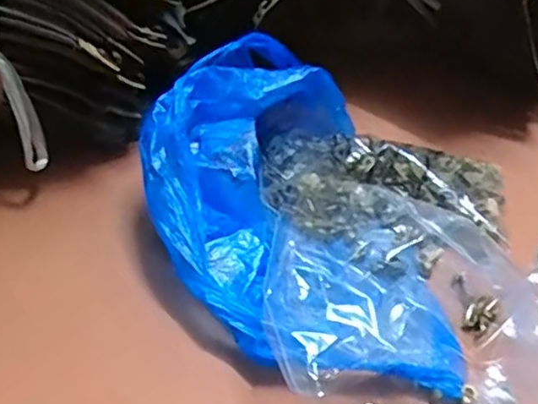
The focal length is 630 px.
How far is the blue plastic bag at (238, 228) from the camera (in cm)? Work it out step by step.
Opposite edges: (259, 32), (426, 388)
Physical span: about 23.3 cm
Span in pixels = sqrt((426 - 259)^2 + (388 - 32)^2) = 393 px
Depth = focal length * physical span / span in pixels = 630 * 23.3 / 393 = 37.4 cm
